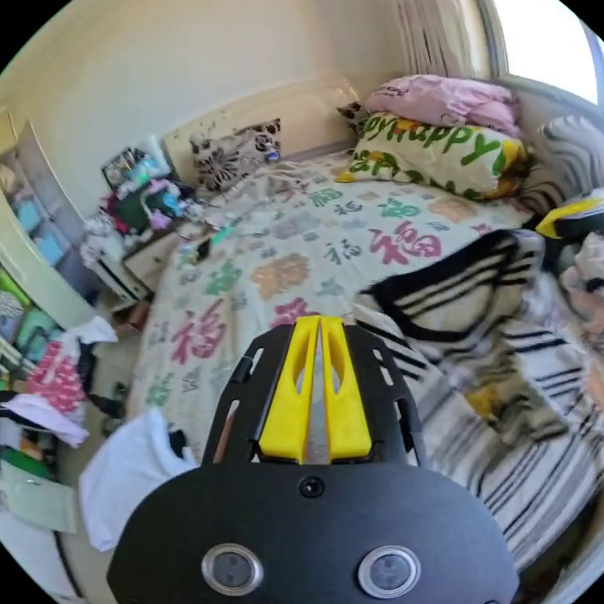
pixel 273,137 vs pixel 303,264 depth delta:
51.1 cm.
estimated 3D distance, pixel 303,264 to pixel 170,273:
56.9 cm.
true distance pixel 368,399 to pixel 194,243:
100.1 cm.
